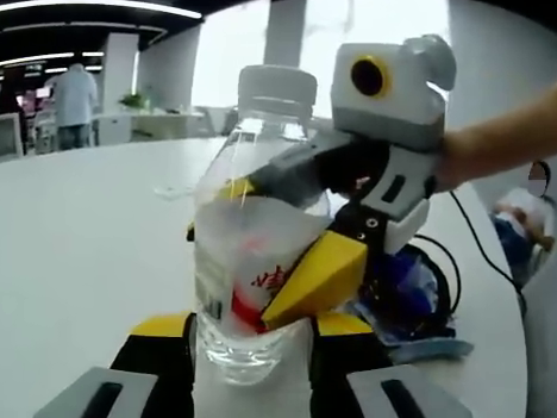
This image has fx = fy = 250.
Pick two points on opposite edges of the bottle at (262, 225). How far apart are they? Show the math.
Actual size ≈ 5.3 cm
Endpoints: (195, 225), (326, 225)
Size in the image = 326 − 195 = 131 px
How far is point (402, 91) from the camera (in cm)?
11.1
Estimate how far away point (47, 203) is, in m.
0.332
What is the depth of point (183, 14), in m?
3.391
